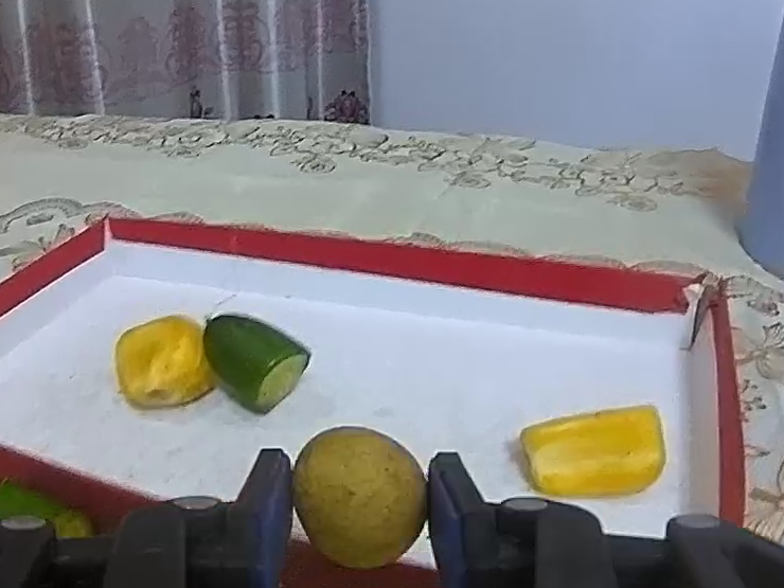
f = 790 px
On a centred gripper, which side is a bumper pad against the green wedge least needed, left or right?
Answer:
Right.
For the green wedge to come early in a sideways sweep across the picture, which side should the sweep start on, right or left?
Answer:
Left.
